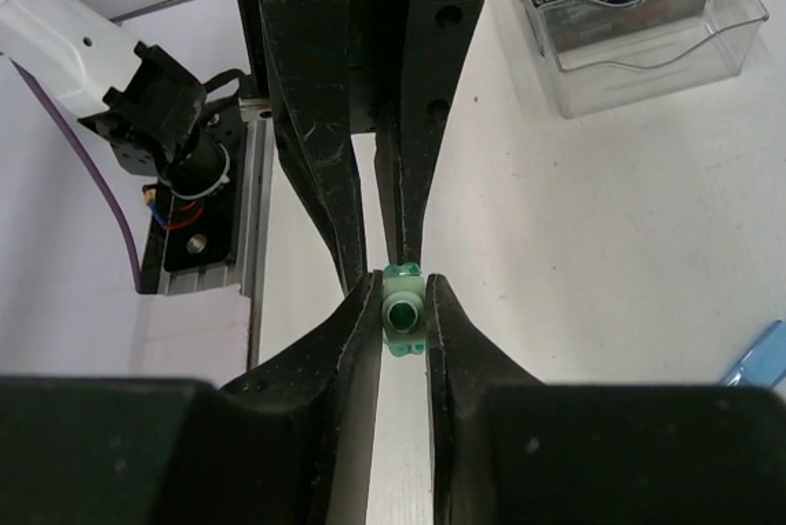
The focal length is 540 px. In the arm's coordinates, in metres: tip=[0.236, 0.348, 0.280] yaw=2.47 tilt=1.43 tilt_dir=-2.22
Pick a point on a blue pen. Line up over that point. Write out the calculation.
Blue pen: pixel (782, 347)
Going straight down, the gripper lands at: (407, 285)
Gap right in the image: about 0.187 m
Gap up in the image: about 0.048 m (measured parallel to the ground, though from here the point appears below the landing spot)
Image right, in the arm's axes = (cos(yaw), sin(yaw)) = (cos(2.47), sin(2.47)) = (-0.783, 0.622)
Image up, in the arm's axes = (-sin(yaw), cos(yaw)) = (-0.622, -0.783)
Move = gap right * image right + gap up * image up = 0.187 * (-0.783, 0.622) + 0.048 * (-0.622, -0.783) = (-0.176, 0.079) m
Goal = tip + move = (0.236, 0.348) + (-0.176, 0.079) = (0.060, 0.427) m
Distance to move = sqrt((-0.176)^2 + 0.079^2) = 0.193 m
Lined up before the move (within 0.02 m)? 0.193 >= 0.02, so no
